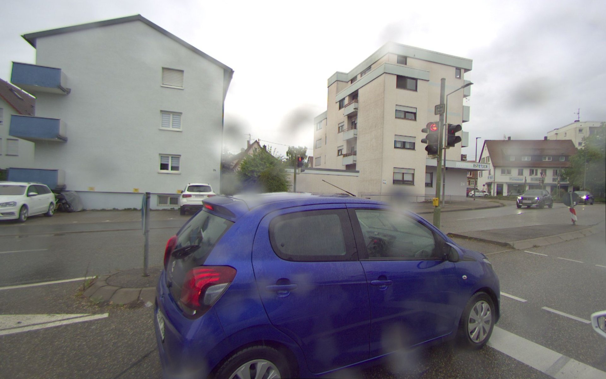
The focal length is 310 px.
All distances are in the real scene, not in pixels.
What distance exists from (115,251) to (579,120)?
88287 mm

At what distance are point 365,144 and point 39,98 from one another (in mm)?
25559

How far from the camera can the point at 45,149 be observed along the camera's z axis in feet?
57.5

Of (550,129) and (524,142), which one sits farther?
(550,129)

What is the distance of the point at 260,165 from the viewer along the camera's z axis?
59.2 feet

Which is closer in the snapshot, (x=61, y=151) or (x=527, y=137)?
(x=61, y=151)

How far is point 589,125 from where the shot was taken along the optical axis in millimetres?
67845

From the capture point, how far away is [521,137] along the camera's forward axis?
71.3 meters

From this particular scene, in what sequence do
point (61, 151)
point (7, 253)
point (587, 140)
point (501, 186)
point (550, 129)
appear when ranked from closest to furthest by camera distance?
point (7, 253), point (61, 151), point (587, 140), point (501, 186), point (550, 129)

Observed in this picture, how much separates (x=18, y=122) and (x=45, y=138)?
1501 mm

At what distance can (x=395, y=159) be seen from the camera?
97.9ft

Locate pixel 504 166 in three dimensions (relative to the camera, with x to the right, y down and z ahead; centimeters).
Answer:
(4325, -526, 6754)

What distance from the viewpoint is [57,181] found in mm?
17232

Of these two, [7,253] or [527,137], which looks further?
[527,137]

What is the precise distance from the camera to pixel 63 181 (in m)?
17.9

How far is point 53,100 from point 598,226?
1074 inches

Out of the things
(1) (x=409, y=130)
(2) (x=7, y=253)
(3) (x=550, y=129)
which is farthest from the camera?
(3) (x=550, y=129)

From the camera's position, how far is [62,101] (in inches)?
700

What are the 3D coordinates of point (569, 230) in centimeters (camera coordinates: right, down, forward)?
(892, 127, 1050)

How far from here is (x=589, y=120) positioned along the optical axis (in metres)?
66.9

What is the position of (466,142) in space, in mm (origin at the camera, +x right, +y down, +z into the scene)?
(18096, -5318, 34984)

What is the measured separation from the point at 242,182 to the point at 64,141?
10.4 metres

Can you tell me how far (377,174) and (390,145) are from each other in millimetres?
2930
